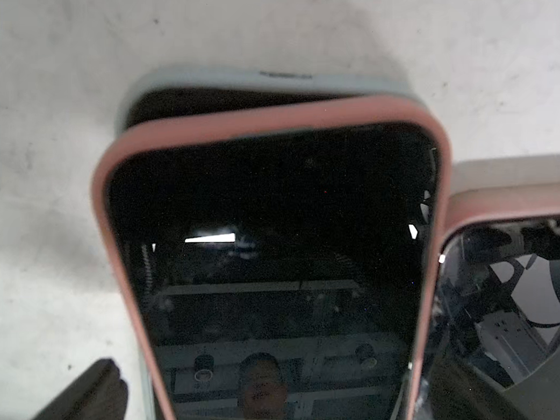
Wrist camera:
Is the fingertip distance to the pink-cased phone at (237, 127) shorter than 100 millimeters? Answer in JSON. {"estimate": true}
